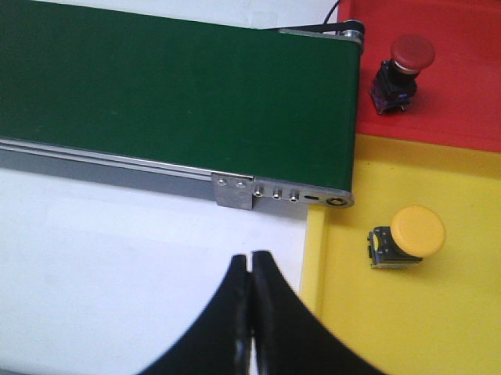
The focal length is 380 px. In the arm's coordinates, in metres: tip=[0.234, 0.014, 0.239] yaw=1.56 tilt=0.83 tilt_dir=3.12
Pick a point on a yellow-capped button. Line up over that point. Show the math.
Yellow-capped button: pixel (418, 230)
Where the gripper would land: (254, 343)
Error right in the image ≈ 0.117 m
Error up in the image ≈ 0.066 m
Image right, in the arm's axes = (cos(yaw), sin(yaw)) = (cos(1.56), sin(1.56)) = (0.011, 1.000)
Image up, in the arm's axes = (-sin(yaw), cos(yaw)) = (-1.000, 0.011)
Move = error right × image right + error up × image up = 0.117 × (0.011, 1.000) + 0.066 × (-1.000, 0.011) = (-0.065, 0.118) m
New position = tip + move = (0.234, 0.014) + (-0.065, 0.118) = (0.169, 0.132) m
Length of the move = √((-0.065)² + 0.118²) = 0.135 m
Lined up before moving (within 0.02 m)? 0.135 ≥ 0.02, so no
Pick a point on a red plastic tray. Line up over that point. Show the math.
Red plastic tray: pixel (455, 111)
Where the gripper would land: (254, 343)
Error right in the image ≈ 0.215 m
Error up in the image ≈ 0.220 m
Image right, in the arm's axes = (cos(yaw), sin(yaw)) = (cos(1.56), sin(1.56)) = (0.011, 1.000)
Image up, in the arm's axes = (-sin(yaw), cos(yaw)) = (-1.000, 0.011)
Move = error right × image right + error up × image up = 0.215 × (0.011, 1.000) + 0.220 × (-1.000, 0.011) = (-0.218, 0.217) m
New position = tip + move = (0.234, 0.014) + (-0.218, 0.217) = (0.016, 0.231) m
Length of the move = √((-0.218)² + 0.217²) = 0.308 m
Lined up before moving (within 0.02 m)? 0.308 ≥ 0.02, so no
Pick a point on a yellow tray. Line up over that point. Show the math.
Yellow tray: pixel (425, 319)
Where the gripper would land: (254, 343)
Error right in the image ≈ 0.143 m
Error up in the image ≈ 0.016 m
Image right, in the arm's axes = (cos(yaw), sin(yaw)) = (cos(1.56), sin(1.56)) = (0.011, 1.000)
Image up, in the arm's axes = (-sin(yaw), cos(yaw)) = (-1.000, 0.011)
Move = error right × image right + error up × image up = 0.143 × (0.011, 1.000) + 0.016 × (-1.000, 0.011) = (-0.014, 0.143) m
New position = tip + move = (0.234, 0.014) + (-0.014, 0.143) = (0.220, 0.157) m
Length of the move = √((-0.014)² + 0.143²) = 0.144 m
Lined up before moving (within 0.02 m)? 0.144 ≥ 0.02, so no
